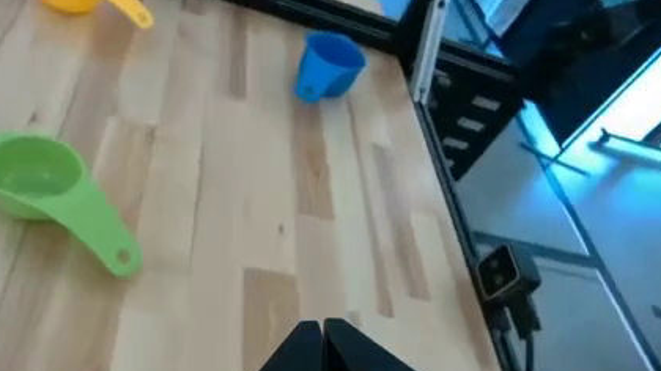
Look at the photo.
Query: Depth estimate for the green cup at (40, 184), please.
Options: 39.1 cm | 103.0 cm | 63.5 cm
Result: 39.1 cm
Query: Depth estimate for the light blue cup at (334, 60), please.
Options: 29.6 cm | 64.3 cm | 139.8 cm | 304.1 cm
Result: 64.3 cm
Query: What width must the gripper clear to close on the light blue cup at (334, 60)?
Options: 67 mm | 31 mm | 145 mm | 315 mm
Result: 67 mm
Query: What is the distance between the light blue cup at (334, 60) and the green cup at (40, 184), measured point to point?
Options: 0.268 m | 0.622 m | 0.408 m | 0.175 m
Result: 0.408 m
